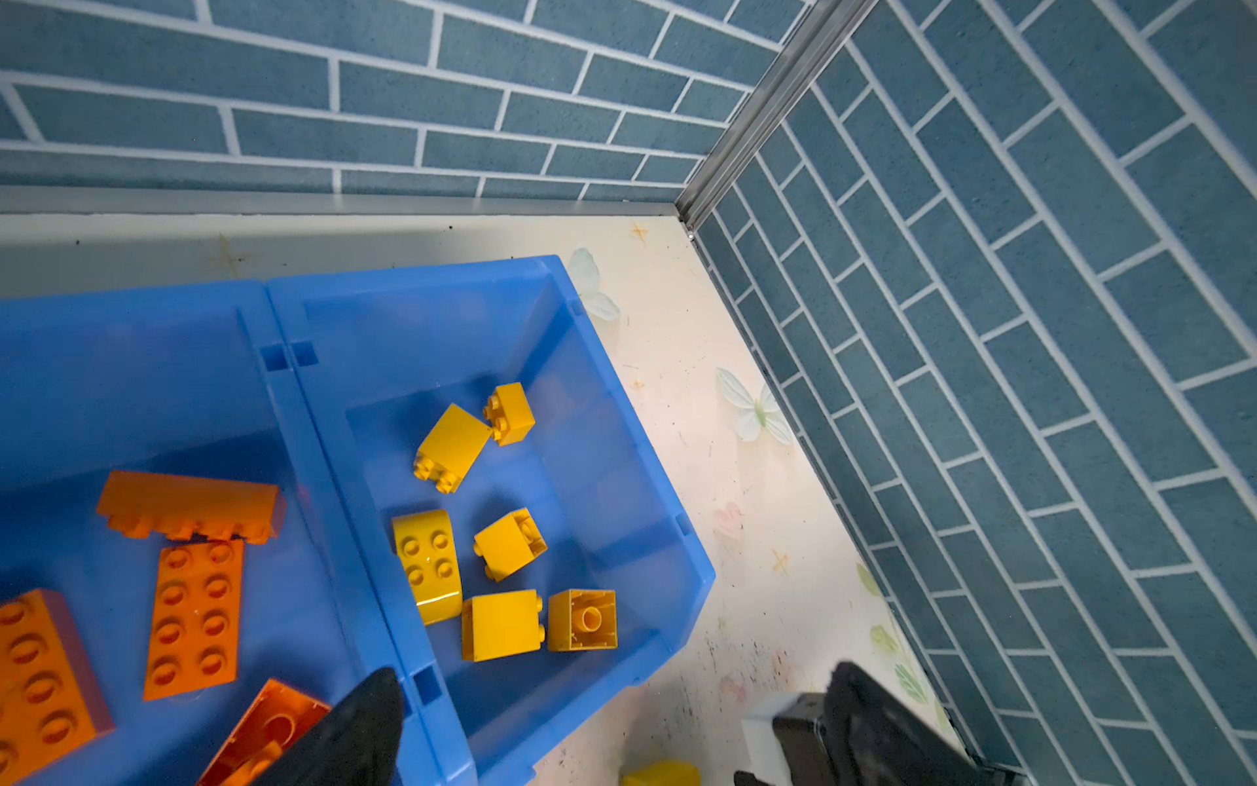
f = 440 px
one of the yellow legos measured width: 1.6 in.
the yellow legos distance from lens: 11.1 in.
